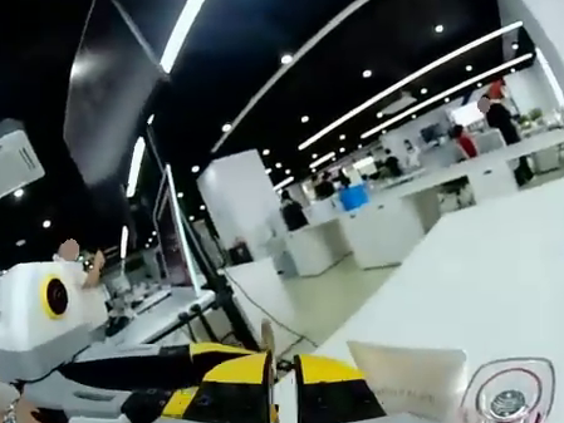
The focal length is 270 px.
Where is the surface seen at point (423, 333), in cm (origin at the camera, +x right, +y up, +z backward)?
(22.4, -18.5, -34.0)

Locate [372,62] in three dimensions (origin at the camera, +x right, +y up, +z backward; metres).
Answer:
(1.375, 2.356, -3.485)

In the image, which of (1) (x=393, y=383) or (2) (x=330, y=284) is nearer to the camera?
(1) (x=393, y=383)

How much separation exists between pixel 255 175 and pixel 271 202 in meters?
0.583

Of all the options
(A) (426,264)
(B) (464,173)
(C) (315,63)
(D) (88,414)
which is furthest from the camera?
(C) (315,63)

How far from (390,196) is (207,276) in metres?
2.522

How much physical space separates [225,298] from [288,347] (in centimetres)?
162.4

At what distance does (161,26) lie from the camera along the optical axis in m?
1.629

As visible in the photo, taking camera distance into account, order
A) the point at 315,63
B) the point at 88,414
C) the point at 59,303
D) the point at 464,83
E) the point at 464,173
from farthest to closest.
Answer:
the point at 464,83
the point at 315,63
the point at 464,173
the point at 59,303
the point at 88,414

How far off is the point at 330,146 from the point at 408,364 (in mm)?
5336

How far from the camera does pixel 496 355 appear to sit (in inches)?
8.01

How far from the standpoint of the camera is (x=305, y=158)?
5.106m

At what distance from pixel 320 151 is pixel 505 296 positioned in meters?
5.035

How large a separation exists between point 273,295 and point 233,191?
2.743 m

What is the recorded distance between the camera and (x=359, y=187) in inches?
119.63

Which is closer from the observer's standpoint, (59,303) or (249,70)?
(59,303)

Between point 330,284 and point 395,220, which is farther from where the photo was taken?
point 330,284

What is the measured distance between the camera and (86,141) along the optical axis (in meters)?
0.584

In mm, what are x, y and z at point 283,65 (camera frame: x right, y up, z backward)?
(13, 1815, -2940)

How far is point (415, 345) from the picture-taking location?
32.3cm

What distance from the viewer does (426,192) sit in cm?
285.8

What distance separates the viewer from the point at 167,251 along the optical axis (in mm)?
607

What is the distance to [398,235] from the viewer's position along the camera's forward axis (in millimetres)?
2568
